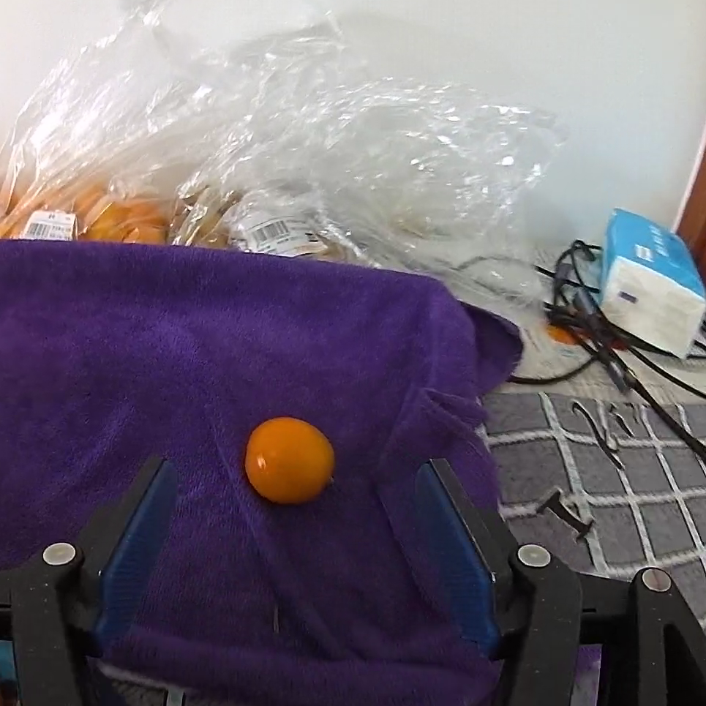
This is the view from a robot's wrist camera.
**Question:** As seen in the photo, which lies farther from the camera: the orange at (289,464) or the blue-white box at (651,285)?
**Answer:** the blue-white box

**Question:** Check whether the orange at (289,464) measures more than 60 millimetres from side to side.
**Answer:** no

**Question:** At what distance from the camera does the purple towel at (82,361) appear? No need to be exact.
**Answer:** approx. 226 millimetres

